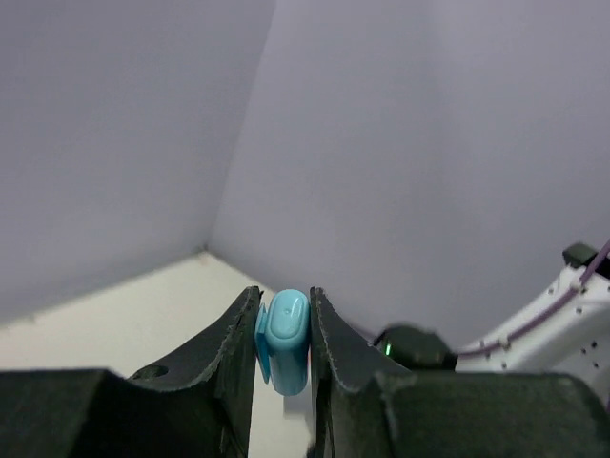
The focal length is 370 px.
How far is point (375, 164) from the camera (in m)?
0.83
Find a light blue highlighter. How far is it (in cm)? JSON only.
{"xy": [282, 326], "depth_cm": 11.7}
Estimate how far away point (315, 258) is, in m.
0.93
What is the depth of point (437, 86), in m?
0.74
